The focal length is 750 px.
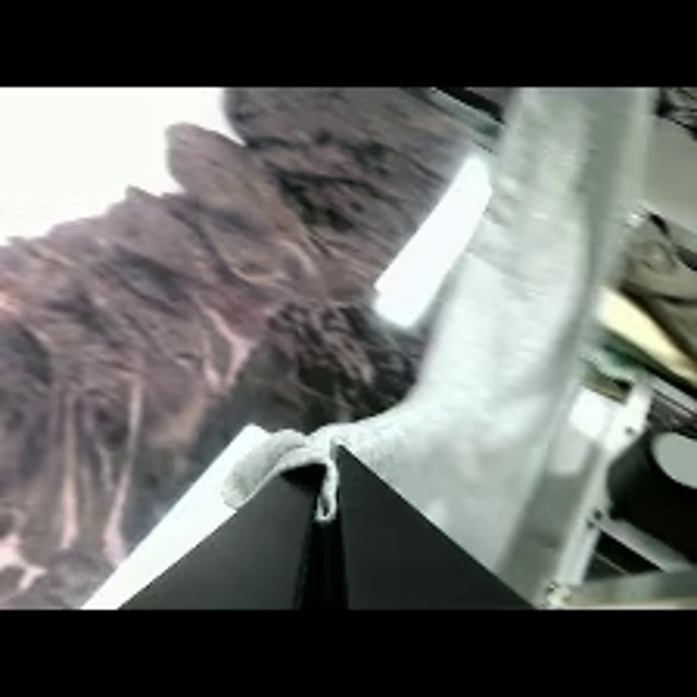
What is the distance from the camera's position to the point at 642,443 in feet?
2.514

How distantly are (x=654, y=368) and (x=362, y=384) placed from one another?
381 mm

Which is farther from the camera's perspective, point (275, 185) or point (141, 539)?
point (275, 185)

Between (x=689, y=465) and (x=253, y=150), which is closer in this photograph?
(x=689, y=465)

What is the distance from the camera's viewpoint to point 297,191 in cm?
99.9

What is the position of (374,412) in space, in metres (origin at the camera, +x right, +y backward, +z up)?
(0.055, -0.825, -0.057)

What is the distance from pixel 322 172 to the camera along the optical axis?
3.376 ft

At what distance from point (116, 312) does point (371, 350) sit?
0.293 meters

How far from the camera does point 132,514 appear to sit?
0.712 m

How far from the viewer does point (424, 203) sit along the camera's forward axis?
1038 mm

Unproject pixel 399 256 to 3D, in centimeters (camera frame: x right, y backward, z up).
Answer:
(9.7, -96.9, 13.5)

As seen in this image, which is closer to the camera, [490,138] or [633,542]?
[633,542]

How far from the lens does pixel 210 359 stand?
0.827 m

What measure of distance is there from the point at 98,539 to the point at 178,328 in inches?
10.00

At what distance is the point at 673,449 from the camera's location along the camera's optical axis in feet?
2.451

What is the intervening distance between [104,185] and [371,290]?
0.356 meters

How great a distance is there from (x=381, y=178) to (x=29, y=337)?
52.3 cm

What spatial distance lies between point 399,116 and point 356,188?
193 mm

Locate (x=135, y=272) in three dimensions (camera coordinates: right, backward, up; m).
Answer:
(-0.219, -0.865, 0.103)

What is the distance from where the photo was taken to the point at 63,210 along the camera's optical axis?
0.889 metres

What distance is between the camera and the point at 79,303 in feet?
2.709
